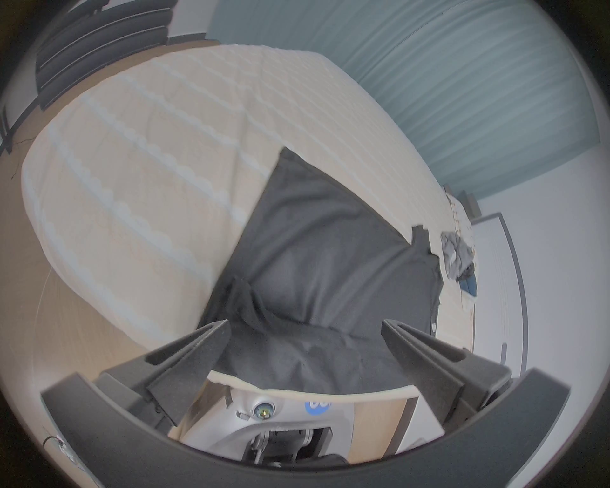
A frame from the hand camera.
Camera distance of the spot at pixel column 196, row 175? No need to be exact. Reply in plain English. Its depth is about 163 millimetres.
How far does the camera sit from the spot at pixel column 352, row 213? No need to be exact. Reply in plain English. 286 millimetres, roughly.
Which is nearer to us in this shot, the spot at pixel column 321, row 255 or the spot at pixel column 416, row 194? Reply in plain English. The spot at pixel column 321, row 255 is closer to the camera.
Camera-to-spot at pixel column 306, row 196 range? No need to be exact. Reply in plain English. Depth: 239 millimetres.
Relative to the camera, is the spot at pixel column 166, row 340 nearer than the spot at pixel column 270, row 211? yes
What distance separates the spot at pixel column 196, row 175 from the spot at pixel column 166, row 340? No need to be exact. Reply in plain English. That's roughly 179 millimetres.
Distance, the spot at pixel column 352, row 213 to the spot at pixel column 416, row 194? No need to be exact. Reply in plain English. ~484 millimetres
